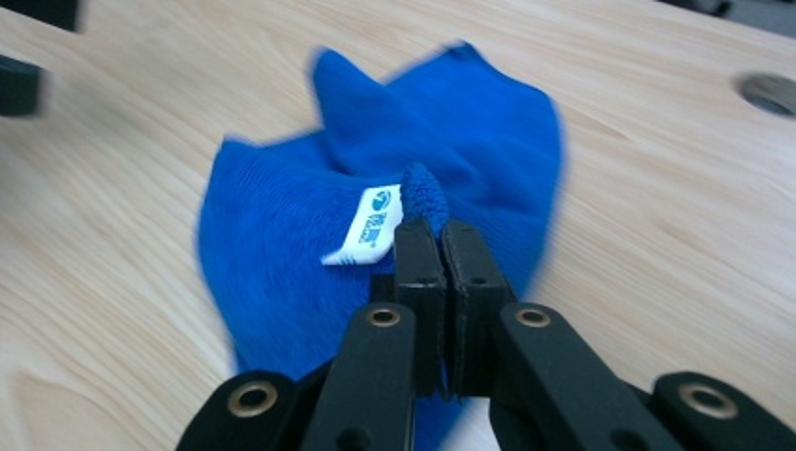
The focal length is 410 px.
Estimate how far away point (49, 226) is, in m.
0.202
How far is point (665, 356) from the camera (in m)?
0.163
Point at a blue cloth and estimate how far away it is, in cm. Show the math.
Pixel: (451, 134)
Opposite edges: (199, 256), (556, 122)
Size in pixels = sqrt((556 - 199)^2 + (256 - 122)^2) = 381 px
Real size: about 20.7 cm
Depth = focal length * real size / size in pixels = 410 * 20.7 / 381 = 22.3 cm
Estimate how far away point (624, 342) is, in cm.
16.6
